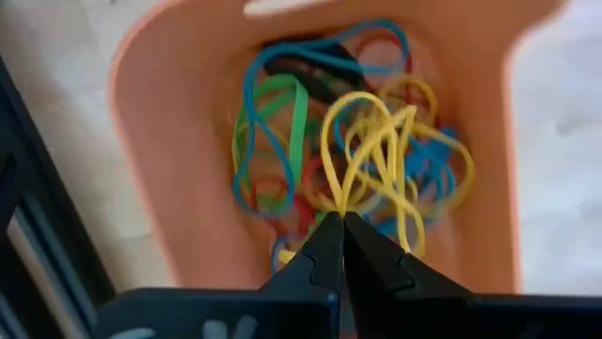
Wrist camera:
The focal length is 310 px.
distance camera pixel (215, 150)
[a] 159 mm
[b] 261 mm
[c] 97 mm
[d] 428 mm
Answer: a
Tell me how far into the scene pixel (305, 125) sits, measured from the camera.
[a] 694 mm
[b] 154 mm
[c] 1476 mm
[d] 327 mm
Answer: b
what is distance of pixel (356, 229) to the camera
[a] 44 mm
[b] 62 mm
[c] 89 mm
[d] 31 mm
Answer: c
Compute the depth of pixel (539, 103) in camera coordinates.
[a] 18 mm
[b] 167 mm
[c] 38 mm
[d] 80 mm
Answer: b
